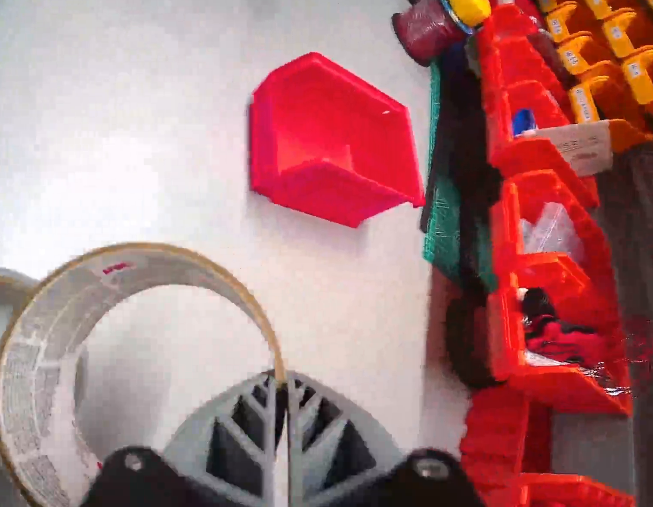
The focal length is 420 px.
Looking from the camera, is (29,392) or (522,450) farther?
(522,450)

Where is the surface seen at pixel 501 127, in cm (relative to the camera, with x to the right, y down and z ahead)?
(20.2, -14.4, 48.4)

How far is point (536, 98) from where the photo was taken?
504mm

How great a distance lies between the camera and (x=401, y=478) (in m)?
0.074

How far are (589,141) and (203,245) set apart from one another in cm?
44.7

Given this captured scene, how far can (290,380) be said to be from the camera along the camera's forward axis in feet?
0.393

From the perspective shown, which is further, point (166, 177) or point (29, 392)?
point (166, 177)

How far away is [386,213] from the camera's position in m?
0.470

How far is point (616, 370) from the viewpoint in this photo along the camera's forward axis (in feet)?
1.302

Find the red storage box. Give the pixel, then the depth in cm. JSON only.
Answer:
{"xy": [328, 138], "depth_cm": 42.8}

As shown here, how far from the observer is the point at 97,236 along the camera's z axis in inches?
9.67

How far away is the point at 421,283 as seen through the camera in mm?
476

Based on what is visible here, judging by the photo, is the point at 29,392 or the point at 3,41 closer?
the point at 29,392

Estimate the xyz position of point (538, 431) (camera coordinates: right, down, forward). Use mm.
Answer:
(219, 179, 414)

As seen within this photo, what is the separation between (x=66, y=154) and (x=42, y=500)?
21.3cm

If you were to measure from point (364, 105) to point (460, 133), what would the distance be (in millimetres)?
336

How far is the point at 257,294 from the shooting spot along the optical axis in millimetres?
317

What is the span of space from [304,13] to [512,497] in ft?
1.714
